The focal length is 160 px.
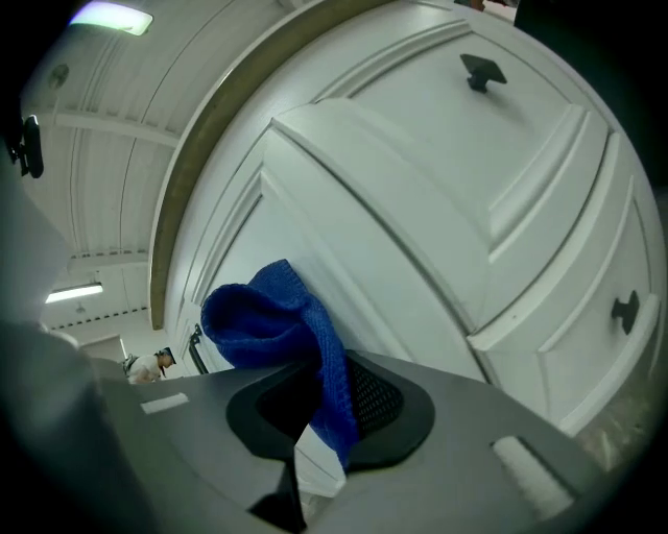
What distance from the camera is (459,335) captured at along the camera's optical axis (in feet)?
0.233

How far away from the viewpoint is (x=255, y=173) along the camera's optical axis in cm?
12.0

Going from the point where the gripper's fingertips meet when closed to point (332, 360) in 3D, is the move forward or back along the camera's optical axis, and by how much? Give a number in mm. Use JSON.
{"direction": "back", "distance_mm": 23}

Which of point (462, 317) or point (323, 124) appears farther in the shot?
point (323, 124)

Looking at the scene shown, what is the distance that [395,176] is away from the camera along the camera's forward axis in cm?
7.9

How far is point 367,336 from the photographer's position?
93 millimetres

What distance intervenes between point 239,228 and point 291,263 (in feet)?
0.235

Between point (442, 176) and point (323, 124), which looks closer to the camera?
point (442, 176)

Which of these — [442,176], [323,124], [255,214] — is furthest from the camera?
[255,214]

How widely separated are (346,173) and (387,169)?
26mm

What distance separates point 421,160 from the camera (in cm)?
7.2

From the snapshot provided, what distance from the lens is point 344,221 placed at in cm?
9.3

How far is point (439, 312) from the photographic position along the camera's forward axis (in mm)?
76

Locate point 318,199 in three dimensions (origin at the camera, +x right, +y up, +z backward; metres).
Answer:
(-0.010, 0.046, -0.099)

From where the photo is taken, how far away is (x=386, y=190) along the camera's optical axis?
0.082 m

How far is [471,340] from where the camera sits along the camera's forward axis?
0.068 metres

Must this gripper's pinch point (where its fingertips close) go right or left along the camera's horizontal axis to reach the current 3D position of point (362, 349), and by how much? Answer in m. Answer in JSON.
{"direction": "right", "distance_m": 0.025}

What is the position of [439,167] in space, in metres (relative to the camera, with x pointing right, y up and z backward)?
(0.058, 0.057, -0.069)

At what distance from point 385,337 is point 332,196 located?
3.68 inches

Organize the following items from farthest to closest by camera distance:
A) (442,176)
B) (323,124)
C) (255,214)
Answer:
(255,214) → (323,124) → (442,176)

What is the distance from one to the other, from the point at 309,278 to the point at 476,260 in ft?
0.331

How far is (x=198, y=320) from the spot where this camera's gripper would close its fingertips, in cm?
21.6

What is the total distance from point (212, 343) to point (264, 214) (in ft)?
0.641

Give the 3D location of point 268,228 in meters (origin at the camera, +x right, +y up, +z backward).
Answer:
(-0.053, 0.033, -0.119)

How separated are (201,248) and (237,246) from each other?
8.1cm

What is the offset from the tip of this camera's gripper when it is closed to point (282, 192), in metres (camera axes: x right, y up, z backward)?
(-0.033, 0.112, -0.004)

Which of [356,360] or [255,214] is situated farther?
[255,214]
